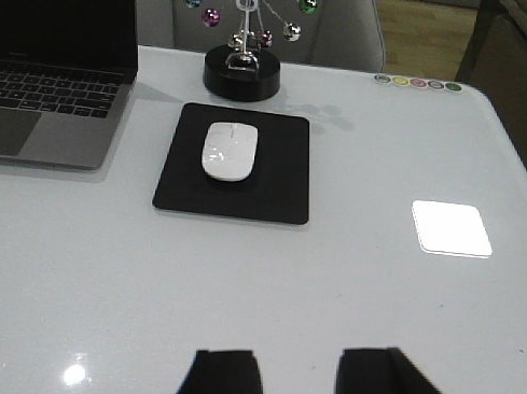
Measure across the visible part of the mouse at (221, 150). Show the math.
Physical span ~ 5.9 cm
Endpoints: (202, 147), (254, 155)
Apparent span = sqrt((254 - 202)**2 + (155 - 147)**2) = 53 px
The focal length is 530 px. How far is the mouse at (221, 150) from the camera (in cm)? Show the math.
Depth = focal length * physical span / apparent span = 530 * 5.9 / 53 = 59.0 cm
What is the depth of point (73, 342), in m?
0.425
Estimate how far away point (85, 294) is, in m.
0.459
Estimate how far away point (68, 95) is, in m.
0.650
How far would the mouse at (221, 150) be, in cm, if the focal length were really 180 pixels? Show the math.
Depth = focal length * physical span / apparent span = 180 * 5.9 / 53 = 20.0 cm
